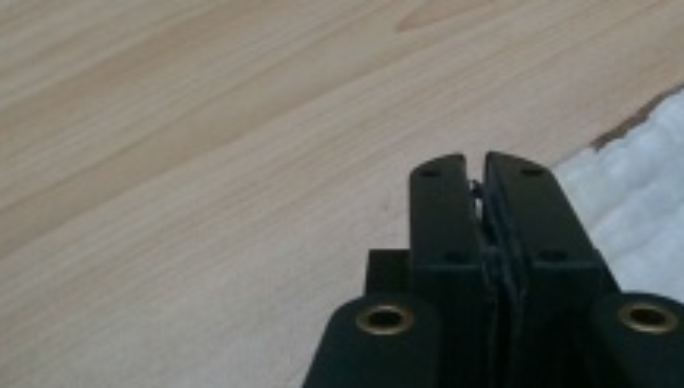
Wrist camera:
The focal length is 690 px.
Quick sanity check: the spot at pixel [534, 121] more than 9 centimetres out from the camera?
yes
